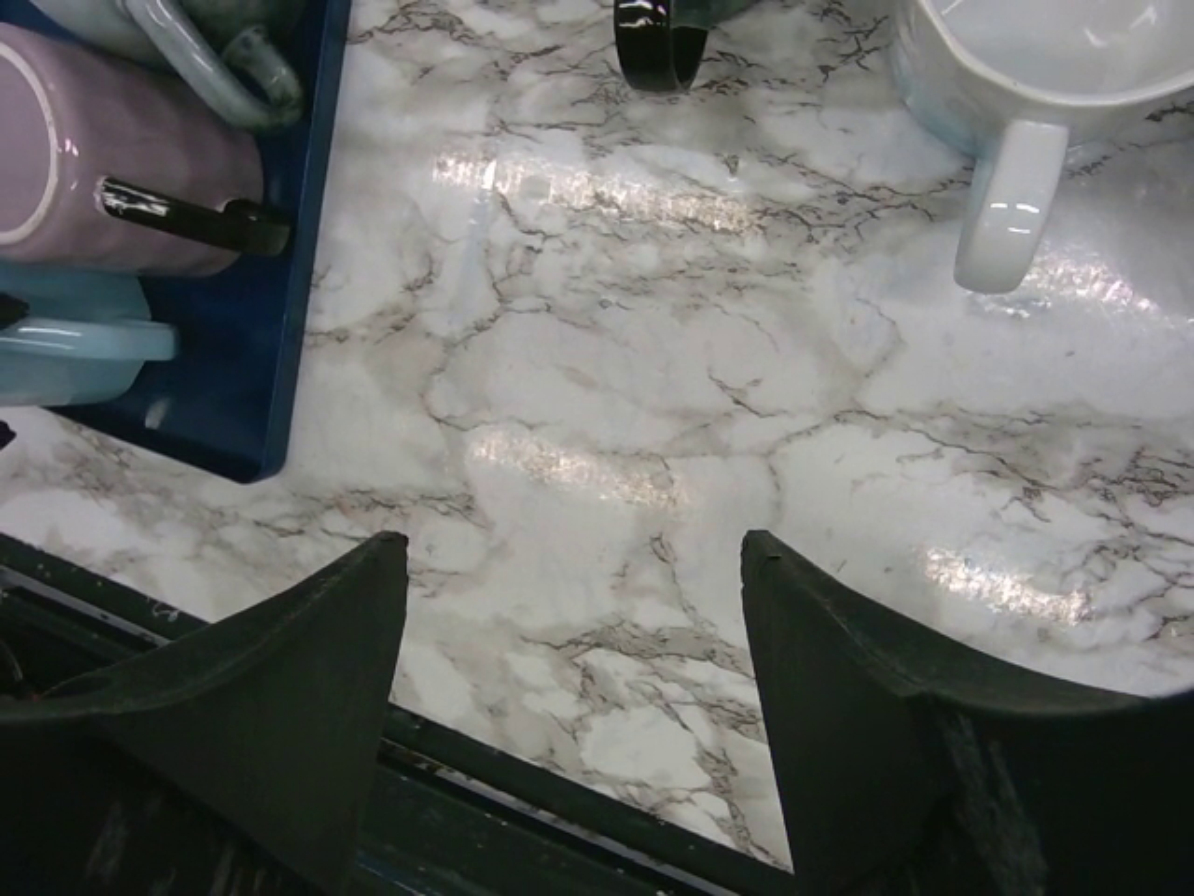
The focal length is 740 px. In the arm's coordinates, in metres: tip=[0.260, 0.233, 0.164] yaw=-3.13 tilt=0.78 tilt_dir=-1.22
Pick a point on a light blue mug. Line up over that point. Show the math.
Light blue mug: at (84, 336)
Going straight down, the gripper lands at: (704, 447)
Offset right in the image ≈ -0.239 m
Offset up in the image ≈ 0.046 m
Image right, in the arm's axes = (cos(yaw), sin(yaw)) = (cos(-3.13), sin(-3.13)) = (-1.000, -0.012)
Image up, in the arm's axes = (-sin(yaw), cos(yaw)) = (0.012, -1.000)
Move = offset right × image right + offset up × image up = -0.239 × (-1.000, -0.012) + 0.046 × (0.012, -1.000) = (0.240, -0.043) m
Target = tip + move = (0.260, 0.233) + (0.240, -0.043) = (0.500, 0.190) m
Distance to move = √(0.240² + (-0.043)²) = 0.244 m
Lined up before the move (within 0.02 m)? 0.244 ≥ 0.02, so no
